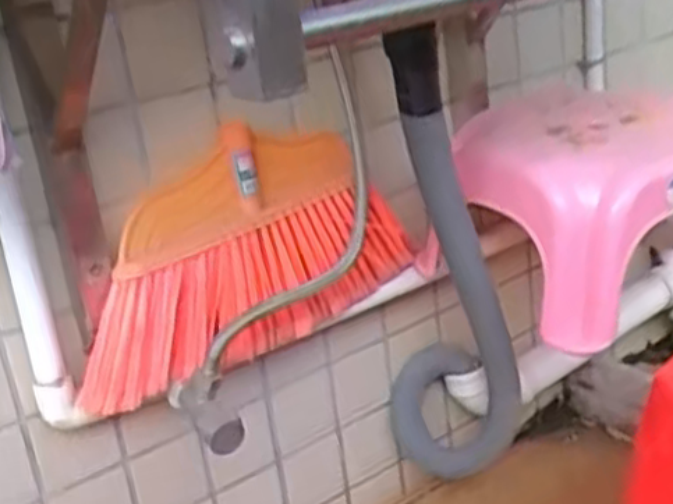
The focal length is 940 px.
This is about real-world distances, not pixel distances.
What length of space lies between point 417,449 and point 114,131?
1.652ft

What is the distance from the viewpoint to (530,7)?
3.287 feet

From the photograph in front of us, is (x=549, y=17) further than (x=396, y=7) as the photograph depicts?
Yes

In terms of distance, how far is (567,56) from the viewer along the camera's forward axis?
108.5cm

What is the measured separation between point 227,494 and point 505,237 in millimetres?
413

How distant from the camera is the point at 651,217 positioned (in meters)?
0.815

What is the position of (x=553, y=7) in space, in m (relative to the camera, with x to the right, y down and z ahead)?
(0.238, -0.267, 1.029)

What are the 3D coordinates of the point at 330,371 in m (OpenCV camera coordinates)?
(-0.006, 0.125, 0.990)

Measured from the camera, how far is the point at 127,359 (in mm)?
764

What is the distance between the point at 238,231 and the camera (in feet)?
2.782

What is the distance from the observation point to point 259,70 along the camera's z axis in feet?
1.651

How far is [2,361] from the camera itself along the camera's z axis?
76.5 cm

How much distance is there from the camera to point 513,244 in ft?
3.514

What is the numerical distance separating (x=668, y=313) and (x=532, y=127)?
48.9 cm

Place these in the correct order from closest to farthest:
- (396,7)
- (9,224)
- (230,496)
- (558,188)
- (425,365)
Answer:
(396,7)
(9,224)
(558,188)
(230,496)
(425,365)

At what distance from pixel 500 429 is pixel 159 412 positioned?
39.4 centimetres

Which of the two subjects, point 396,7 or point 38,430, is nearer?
point 396,7

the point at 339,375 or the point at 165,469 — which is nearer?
the point at 165,469

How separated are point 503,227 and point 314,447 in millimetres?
320

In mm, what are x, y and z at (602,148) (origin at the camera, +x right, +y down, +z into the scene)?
(239, -93, 847)

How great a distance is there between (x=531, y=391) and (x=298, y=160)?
419 mm

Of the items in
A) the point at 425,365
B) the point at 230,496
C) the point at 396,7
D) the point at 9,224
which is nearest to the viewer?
the point at 396,7

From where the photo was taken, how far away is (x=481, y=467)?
1.073 metres
